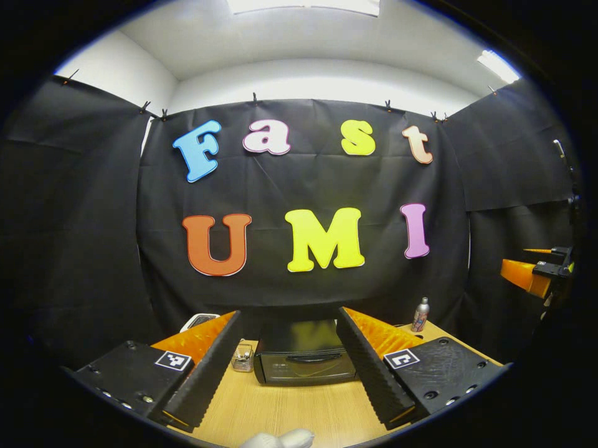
From the jar @ (243, 358) to the bottle @ (421, 314) it is 68.4 centimetres.
Between the electric oven @ (305, 359) and the jar @ (243, 358), the one that lies farther from the camera is the jar.
From where the picture was taken, the bottle @ (421, 314) is about 60.3 centimetres away.
